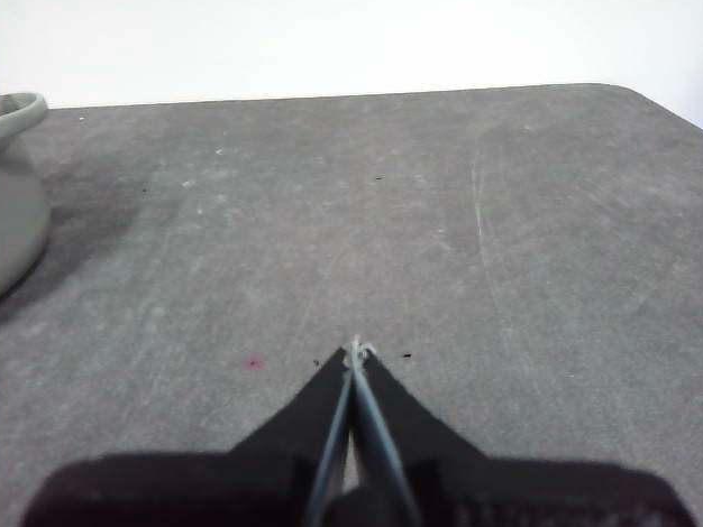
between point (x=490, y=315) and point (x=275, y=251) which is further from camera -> Point (x=275, y=251)
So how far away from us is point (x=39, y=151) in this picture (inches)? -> 22.7 inches
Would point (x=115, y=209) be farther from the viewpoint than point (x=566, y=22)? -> No
